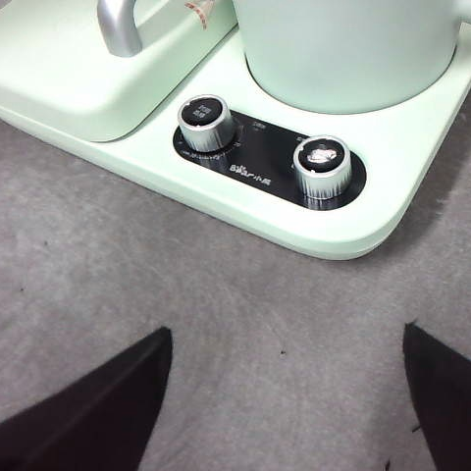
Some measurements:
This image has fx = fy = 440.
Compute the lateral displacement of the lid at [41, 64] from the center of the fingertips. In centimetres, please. Roughly 16.9 cm left for the lid at [41, 64].
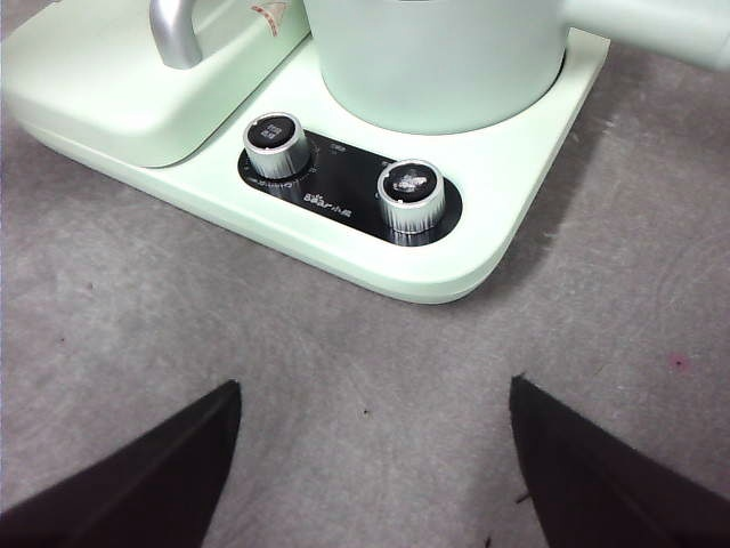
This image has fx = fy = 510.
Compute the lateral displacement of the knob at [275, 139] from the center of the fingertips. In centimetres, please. Roughly 5.4 cm left for the knob at [275, 139].
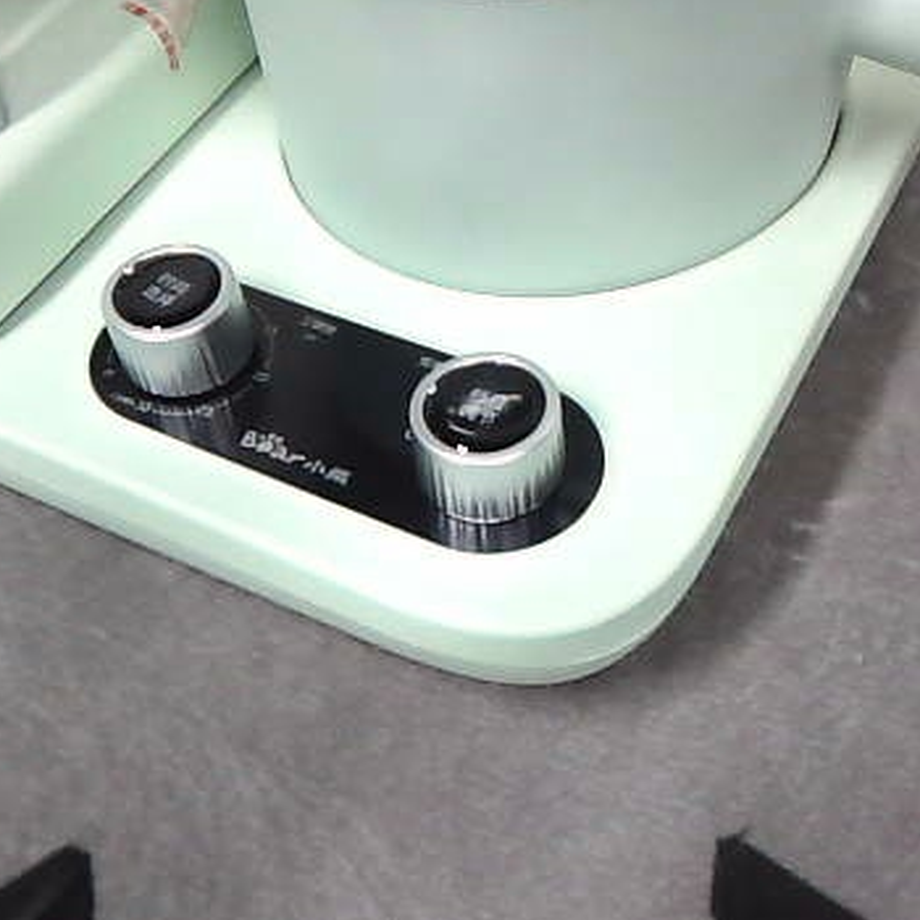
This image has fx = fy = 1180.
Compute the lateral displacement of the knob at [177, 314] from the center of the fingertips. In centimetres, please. Roughly 5.3 cm left for the knob at [177, 314].
